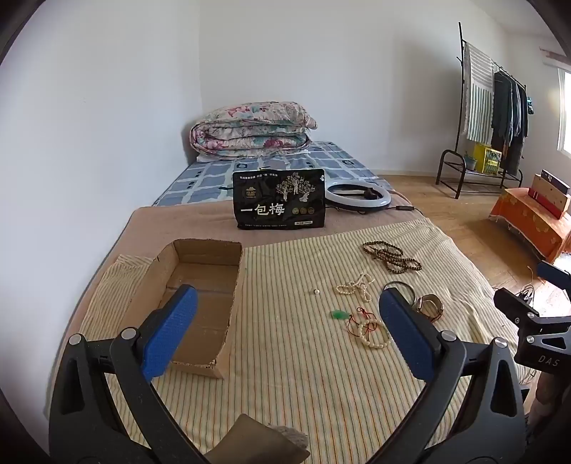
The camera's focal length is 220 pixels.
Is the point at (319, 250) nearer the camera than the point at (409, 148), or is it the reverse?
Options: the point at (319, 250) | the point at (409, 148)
the point at (319, 250)

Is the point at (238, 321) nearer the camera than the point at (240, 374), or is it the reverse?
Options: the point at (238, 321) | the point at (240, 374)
the point at (240, 374)

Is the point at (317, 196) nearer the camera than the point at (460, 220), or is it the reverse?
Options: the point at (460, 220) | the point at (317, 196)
the point at (317, 196)

